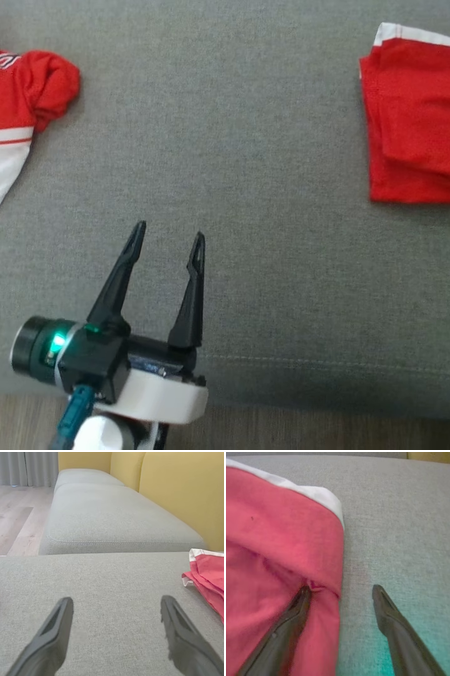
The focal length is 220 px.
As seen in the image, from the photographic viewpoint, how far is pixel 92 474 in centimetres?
222.5

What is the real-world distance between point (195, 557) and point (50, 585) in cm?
23.8

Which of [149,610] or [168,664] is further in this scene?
[149,610]

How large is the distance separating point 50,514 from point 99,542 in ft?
1.186

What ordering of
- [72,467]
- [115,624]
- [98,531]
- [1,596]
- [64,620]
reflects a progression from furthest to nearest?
[72,467]
[98,531]
[1,596]
[115,624]
[64,620]

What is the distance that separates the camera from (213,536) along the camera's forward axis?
805 millimetres

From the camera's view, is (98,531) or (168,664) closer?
(168,664)

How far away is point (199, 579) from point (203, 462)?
0.734 metres

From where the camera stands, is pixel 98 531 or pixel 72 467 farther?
pixel 72 467

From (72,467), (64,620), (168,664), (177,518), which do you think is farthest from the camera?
(72,467)

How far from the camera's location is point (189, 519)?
0.969m

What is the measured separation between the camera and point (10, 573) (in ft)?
1.302

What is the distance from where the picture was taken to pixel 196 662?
0.070m

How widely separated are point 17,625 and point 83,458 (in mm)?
2881

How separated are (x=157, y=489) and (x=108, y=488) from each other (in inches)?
11.70

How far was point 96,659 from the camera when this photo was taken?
0.236 meters

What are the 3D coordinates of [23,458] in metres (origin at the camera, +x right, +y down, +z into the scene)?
(-1.344, -1.607, 3.519)

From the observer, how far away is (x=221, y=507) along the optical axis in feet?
2.532

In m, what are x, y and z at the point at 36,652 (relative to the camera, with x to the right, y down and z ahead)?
(-0.025, 0.029, 0.070)

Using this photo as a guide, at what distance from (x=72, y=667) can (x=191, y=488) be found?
933 millimetres

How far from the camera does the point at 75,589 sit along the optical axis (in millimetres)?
353

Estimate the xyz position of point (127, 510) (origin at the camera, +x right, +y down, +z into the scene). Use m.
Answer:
(0.062, -0.213, 0.907)

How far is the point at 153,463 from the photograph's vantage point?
1.435 m
